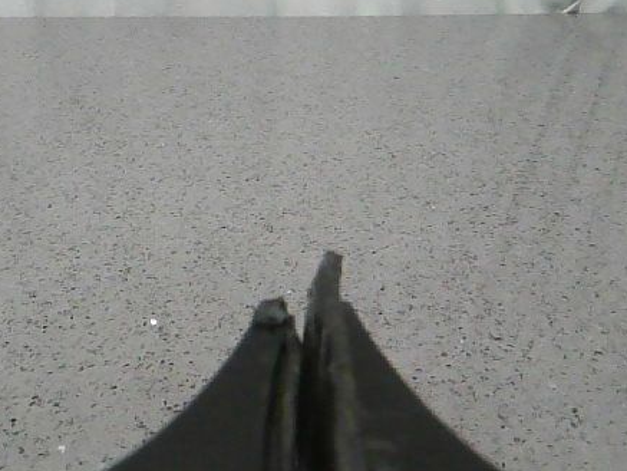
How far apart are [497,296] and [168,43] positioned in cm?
47.2

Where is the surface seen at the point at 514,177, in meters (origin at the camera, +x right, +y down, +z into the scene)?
(0.137, -0.040, 0.481)

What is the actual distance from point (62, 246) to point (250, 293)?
0.123 metres

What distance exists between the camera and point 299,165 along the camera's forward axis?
0.497m

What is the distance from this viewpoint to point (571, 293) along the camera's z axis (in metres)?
0.378

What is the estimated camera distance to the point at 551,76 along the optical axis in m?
0.629

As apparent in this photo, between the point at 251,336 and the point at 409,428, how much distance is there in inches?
1.27

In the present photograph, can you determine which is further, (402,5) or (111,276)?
(402,5)

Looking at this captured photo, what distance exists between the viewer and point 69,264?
402mm

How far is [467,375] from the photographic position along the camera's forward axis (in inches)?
12.97

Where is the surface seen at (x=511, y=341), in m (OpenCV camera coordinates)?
(0.096, 0.051, 0.348)

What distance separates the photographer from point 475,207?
0.448m

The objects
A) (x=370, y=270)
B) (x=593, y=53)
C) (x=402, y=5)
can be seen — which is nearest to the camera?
(x=370, y=270)

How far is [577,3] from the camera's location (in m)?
0.783

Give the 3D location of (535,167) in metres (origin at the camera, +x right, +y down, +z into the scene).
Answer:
(0.156, -0.048, 0.492)

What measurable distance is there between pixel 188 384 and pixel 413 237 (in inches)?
6.49

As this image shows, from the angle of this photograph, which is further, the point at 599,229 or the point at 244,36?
the point at 244,36

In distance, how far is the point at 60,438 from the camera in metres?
0.302

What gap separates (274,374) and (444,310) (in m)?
0.284

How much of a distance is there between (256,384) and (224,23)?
2.388ft

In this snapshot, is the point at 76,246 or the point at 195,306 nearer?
the point at 195,306

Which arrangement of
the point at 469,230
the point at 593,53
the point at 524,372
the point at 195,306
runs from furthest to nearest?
the point at 593,53 → the point at 469,230 → the point at 195,306 → the point at 524,372

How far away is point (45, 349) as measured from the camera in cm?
34.6
